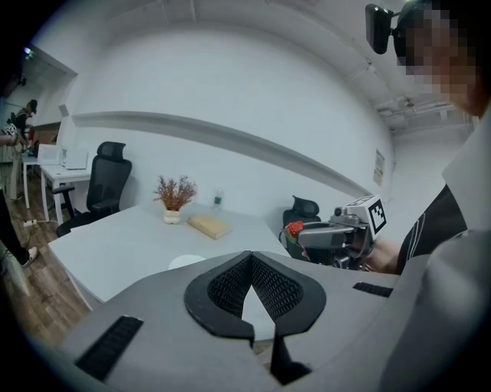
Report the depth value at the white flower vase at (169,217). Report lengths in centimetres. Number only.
55.8
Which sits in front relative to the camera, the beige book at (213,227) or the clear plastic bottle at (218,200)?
beige book
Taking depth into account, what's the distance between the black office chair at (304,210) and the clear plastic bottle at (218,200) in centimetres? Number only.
82.0
